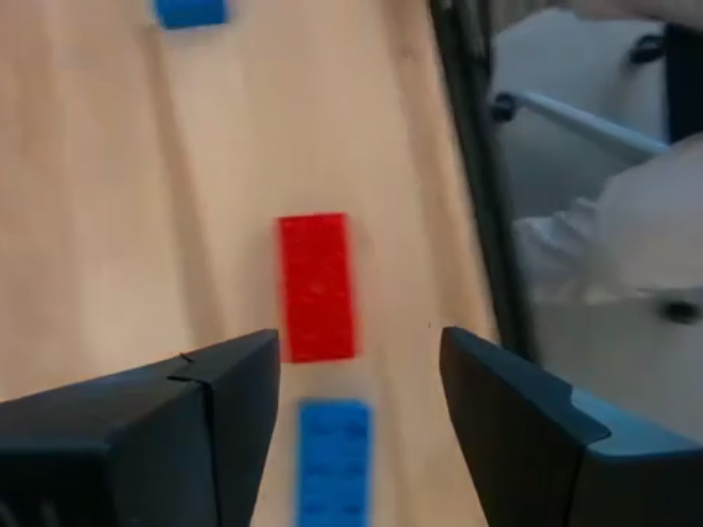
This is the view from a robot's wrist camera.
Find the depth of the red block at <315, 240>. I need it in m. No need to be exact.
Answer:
I'd estimate 0.21m.
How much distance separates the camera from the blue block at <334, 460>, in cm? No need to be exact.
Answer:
20cm, roughly.
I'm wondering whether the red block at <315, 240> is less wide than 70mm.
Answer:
yep
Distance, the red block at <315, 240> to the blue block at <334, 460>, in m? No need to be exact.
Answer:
~0.09m
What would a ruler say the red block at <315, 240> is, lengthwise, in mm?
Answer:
That's around 64mm.
